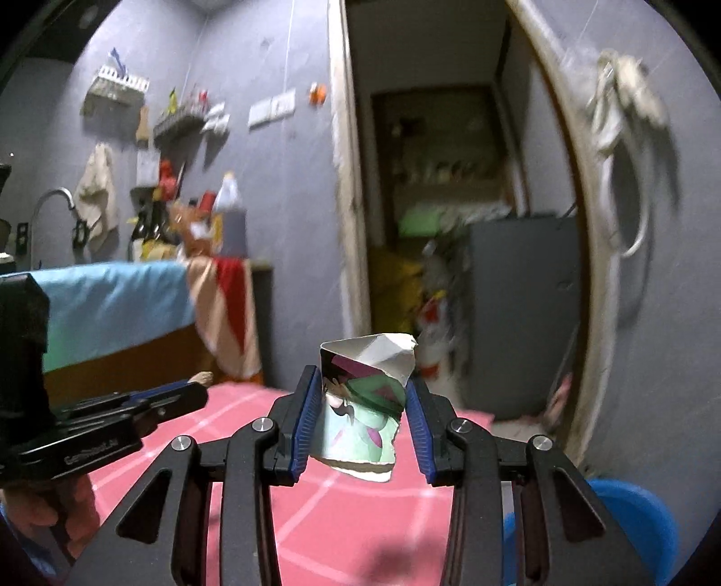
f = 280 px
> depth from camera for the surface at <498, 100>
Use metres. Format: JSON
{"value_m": 1.437}
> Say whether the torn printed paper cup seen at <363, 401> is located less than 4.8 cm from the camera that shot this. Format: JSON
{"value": false}
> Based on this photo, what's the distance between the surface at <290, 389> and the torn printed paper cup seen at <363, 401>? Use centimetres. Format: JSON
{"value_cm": 76.8}
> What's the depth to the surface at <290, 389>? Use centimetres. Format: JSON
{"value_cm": 81.5}
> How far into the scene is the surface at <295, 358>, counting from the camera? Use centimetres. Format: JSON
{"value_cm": 79.4}
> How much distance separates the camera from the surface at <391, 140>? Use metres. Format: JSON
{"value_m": 1.817}
